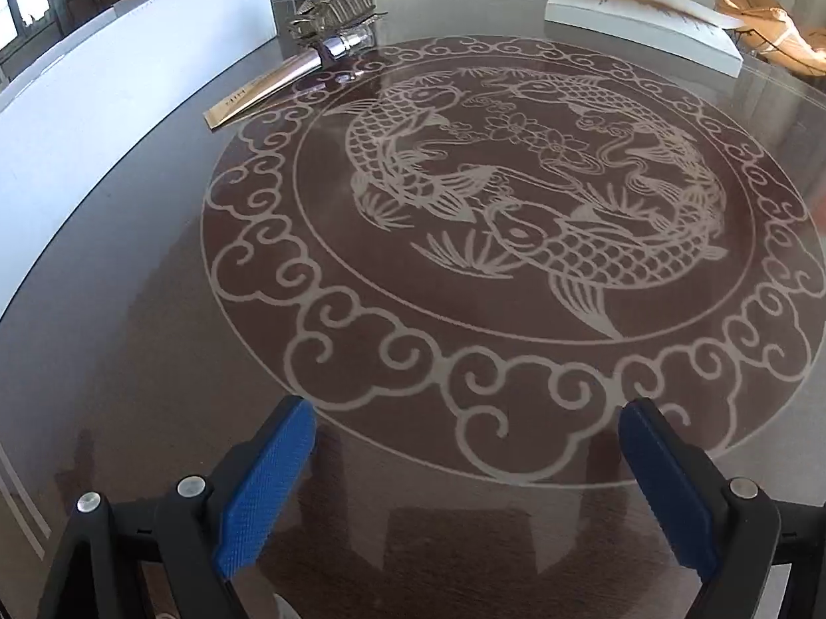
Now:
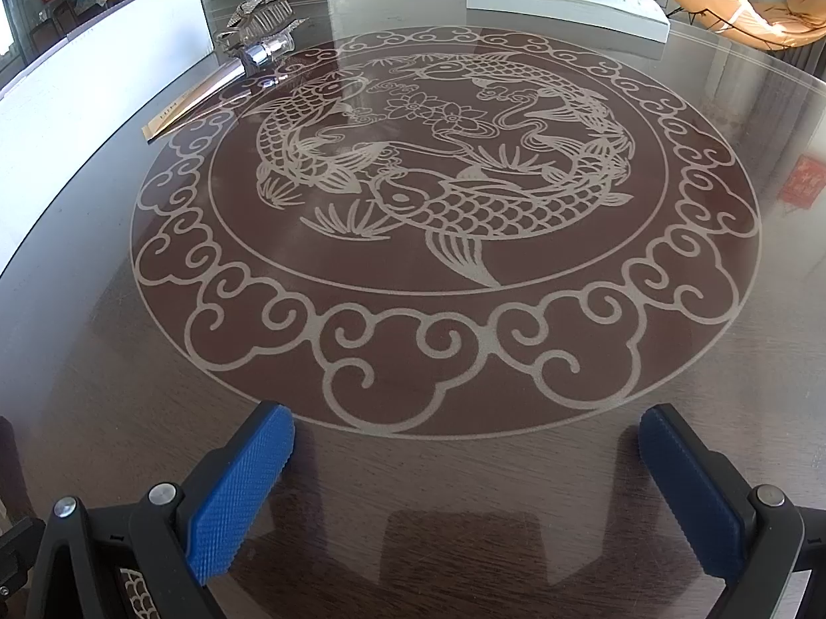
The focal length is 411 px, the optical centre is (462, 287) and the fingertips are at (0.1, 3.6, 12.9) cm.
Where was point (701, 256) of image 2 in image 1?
[783, 315]
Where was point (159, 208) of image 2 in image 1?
[235, 210]
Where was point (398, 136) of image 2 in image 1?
[504, 161]
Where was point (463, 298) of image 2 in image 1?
[590, 348]
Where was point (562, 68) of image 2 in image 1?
[650, 101]
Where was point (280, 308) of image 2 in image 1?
[400, 345]
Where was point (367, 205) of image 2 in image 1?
[484, 238]
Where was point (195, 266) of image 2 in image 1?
[289, 286]
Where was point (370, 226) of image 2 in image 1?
[490, 262]
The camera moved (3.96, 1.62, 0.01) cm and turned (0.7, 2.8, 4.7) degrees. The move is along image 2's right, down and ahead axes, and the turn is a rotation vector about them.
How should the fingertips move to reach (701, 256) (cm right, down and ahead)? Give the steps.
Match in image 1: (783, 315)
Lens distortion: too large to triangulate
Estimated depth ≈ 15.3 cm
Right of the camera ≈ 10.1 cm
Down from the camera ≈ -1.3 cm
From the fingertips = (right, down, depth) - fingertips = (10.1, -1.3, 15.3) - (0.1, 3.6, 12.9) = (10.0, -4.9, 2.4) cm
Between the fingers? no
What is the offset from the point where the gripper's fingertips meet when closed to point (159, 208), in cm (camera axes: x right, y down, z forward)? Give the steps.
Match in image 1: (235, 210)
Lens distortion: too large to triangulate
Estimated depth ≈ 17.5 cm
Right of the camera ≈ -16.5 cm
Down from the camera ≈ -4.3 cm
From the fingertips = (right, down, depth) - fingertips = (-16.5, -4.3, 17.5) - (0.1, 3.6, 12.9) = (-16.6, -7.9, 4.6) cm
Between the fingers? no
